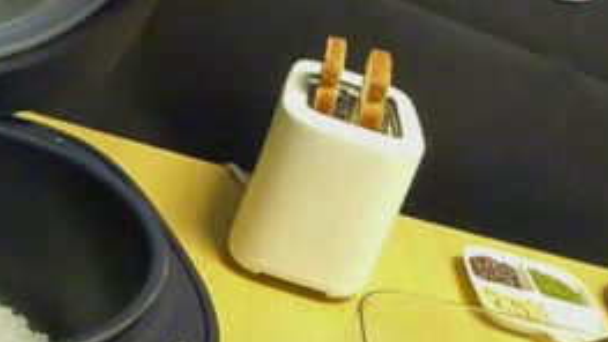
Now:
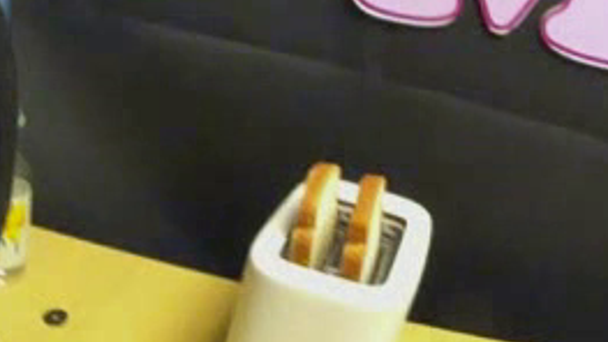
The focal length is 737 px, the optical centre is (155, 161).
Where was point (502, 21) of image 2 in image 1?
out of view
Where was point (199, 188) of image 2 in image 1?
[176, 77]
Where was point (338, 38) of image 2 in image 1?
out of view
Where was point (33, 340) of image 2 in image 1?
hidden
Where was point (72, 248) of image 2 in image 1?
hidden
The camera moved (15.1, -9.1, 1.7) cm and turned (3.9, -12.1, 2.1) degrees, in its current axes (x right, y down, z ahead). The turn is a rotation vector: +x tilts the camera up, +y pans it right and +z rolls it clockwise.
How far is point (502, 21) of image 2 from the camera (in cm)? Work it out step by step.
Match in image 1: out of view, so can't triangulate
Estimated depth ≈ 69.1 cm
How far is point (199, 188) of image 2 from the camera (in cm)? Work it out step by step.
Match in image 1: (176, 77)
Lens distortion: too large to triangulate
Estimated depth ≈ 82.1 cm
